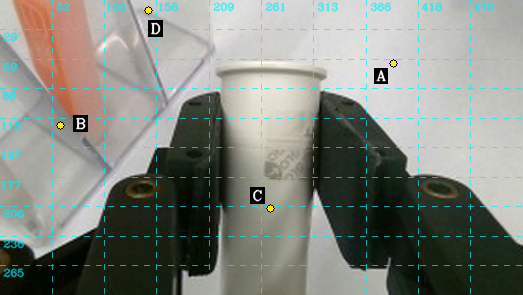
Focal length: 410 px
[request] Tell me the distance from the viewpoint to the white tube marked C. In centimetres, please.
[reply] 9.4cm.
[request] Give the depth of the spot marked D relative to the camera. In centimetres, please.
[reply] 15.3cm.
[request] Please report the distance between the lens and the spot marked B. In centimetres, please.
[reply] 14.6cm.
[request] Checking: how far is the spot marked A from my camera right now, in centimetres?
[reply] 20.0cm.
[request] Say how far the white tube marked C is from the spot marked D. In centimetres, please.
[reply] 10.0cm.
